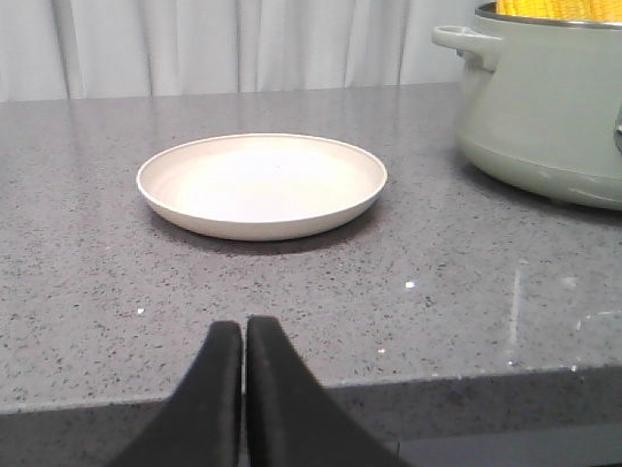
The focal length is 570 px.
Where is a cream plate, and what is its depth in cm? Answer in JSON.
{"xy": [237, 186], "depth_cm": 48.4}
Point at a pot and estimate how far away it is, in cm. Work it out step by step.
Location: (538, 125)
Endpoints: (527, 17), (527, 190)
Span in the image = 190 - 17 = 173 px
True span ~ 12.5 cm
Depth = focal length * true span / span in the image = 570 * 12.5 / 173 = 41.2 cm
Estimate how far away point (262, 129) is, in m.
0.67
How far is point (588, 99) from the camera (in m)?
0.38
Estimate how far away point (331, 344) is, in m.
0.30
